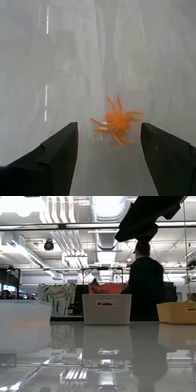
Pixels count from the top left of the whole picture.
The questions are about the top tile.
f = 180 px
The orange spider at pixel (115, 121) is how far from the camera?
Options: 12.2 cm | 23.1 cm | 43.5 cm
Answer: 12.2 cm
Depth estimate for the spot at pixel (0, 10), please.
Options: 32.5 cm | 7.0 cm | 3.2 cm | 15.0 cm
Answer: 15.0 cm
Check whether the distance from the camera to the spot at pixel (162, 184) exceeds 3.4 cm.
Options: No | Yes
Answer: Yes
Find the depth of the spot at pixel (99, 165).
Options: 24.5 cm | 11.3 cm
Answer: 11.3 cm
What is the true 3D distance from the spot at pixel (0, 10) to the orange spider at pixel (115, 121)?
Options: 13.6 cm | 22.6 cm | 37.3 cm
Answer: 13.6 cm
